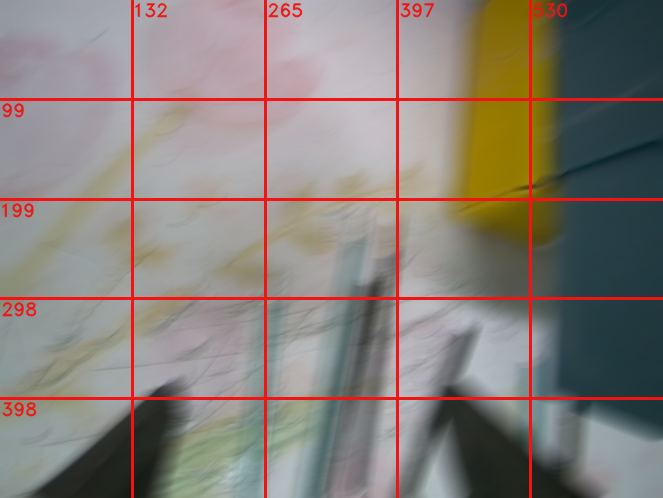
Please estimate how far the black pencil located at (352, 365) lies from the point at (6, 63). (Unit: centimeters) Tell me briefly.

I'd say 28.4 centimeters.

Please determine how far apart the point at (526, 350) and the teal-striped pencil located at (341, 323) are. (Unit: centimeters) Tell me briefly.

Somewhere around 17.8 centimeters.

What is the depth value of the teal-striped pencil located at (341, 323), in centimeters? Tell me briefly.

Looks like 20.3 centimeters.

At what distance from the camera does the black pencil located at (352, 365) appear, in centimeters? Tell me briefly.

Depth: 19.9 centimeters.

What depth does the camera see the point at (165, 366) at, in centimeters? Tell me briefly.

It's about 16.1 centimeters away.

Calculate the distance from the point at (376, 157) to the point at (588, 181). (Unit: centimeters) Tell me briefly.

13.1 centimeters

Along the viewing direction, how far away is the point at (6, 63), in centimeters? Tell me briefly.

15.1 centimeters from the camera.

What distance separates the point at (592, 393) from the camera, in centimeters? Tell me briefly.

About 14.5 centimeters from the camera.

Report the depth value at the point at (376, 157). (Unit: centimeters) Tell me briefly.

Its depth is about 23.7 centimeters.

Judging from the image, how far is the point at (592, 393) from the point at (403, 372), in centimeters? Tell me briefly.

Around 10.3 centimeters, point to point.

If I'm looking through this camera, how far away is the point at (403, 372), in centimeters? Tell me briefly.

I'd estimate 21.7 centimeters.

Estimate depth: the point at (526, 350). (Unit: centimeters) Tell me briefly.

Roughly 26.3 centimeters from the viewpoint.

